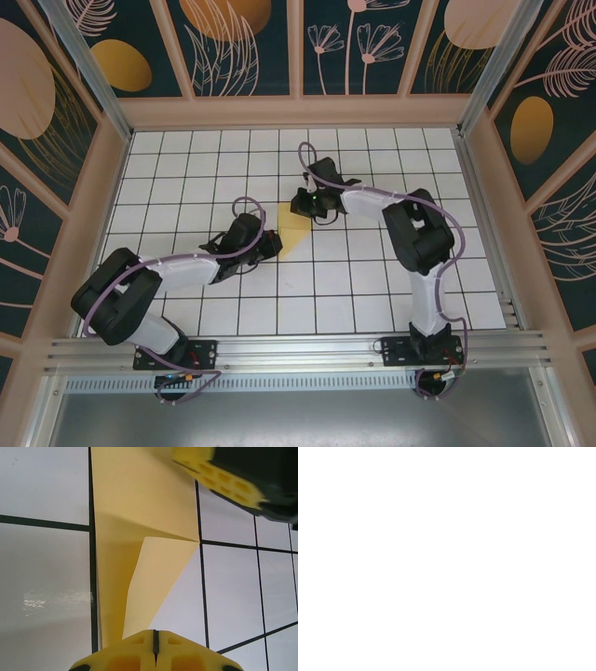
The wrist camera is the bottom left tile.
The camera sees the point at <251, 491> at a depth of 4.4 inches.
The camera sees the point at <135, 590> at a depth of 5.7 inches.
Of the two, the point at <147, 543> and the point at <32, 503>, the farther is the point at <147, 543>.
Of the two, the point at <213, 645> and the point at <163, 585>, the farther is the point at <213, 645>.
The segment joining the point at <213, 645> and the paper at <138, 513> has a length of 5.1 inches.
Seen from the camera, of the point at <227, 542> and the paper at <138, 513> the further one is the point at <227, 542>.
